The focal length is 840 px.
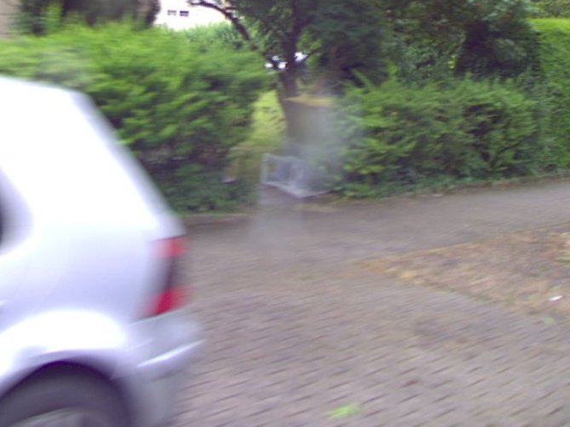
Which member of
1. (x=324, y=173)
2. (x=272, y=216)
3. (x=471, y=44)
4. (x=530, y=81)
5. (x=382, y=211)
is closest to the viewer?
(x=272, y=216)

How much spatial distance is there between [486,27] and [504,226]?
5.26 meters

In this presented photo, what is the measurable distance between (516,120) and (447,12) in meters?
2.34

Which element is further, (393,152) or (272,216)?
(393,152)

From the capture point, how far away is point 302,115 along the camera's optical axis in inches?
416

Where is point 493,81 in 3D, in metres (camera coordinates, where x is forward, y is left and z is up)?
(12.65, -3.04, 1.89)

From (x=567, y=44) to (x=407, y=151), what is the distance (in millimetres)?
4452

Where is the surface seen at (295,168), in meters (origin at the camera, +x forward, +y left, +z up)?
(10.26, -0.11, 0.53)

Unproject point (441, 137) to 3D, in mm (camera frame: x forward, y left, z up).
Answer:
(11081, -1985, 950)

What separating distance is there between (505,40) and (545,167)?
6.74ft

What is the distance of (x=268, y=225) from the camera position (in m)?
7.81

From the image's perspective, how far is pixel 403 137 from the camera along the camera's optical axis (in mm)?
10360

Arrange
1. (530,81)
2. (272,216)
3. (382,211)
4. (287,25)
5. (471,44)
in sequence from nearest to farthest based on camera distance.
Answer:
(272,216), (382,211), (287,25), (530,81), (471,44)

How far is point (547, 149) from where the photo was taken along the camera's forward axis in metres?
12.9

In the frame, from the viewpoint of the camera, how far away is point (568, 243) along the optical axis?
804 centimetres

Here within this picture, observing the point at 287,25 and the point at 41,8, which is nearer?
the point at 41,8

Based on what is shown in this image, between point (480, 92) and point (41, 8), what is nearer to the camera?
point (41, 8)

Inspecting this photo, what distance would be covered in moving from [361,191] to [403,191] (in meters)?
0.71

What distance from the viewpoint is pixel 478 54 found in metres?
13.6

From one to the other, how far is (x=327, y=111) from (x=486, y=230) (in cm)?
244

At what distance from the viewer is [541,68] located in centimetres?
1302

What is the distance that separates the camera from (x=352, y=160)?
9.84 meters

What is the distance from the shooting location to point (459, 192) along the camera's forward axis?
421 inches
